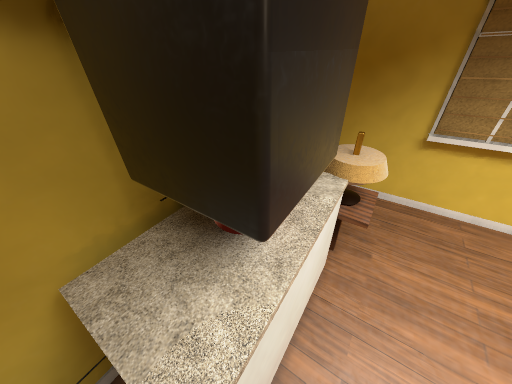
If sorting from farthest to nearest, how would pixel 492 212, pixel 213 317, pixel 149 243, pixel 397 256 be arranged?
pixel 492 212 → pixel 397 256 → pixel 149 243 → pixel 213 317

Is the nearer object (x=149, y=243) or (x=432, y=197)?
(x=149, y=243)

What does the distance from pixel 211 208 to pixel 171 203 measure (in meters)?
0.721

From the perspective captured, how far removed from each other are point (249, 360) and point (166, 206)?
2.784 feet

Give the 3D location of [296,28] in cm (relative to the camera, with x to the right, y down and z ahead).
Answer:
(6.5, -26.4, 33.1)

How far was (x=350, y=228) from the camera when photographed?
2.130m

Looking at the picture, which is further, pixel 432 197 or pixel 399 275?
pixel 432 197

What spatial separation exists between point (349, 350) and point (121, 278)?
136.0 centimetres

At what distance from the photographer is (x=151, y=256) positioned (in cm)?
84.0

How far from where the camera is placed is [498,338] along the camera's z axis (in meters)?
1.296

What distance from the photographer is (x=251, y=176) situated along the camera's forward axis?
0.409 metres

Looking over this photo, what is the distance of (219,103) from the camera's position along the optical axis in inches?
14.37

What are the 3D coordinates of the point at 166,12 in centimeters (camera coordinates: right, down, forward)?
(-14.6, -29.4, 33.6)

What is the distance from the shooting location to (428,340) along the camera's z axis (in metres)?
1.298

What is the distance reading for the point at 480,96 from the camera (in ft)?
5.385

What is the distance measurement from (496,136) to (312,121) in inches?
86.71

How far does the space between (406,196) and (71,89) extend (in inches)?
114.95

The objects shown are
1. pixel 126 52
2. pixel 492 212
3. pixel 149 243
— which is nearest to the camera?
pixel 126 52

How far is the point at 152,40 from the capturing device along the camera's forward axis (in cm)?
38.2

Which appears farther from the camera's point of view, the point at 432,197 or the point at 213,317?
the point at 432,197

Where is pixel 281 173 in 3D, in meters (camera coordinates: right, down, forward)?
(0.056, -0.041, 0.452)

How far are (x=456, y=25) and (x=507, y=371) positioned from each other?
2342mm

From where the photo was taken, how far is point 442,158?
201.7cm
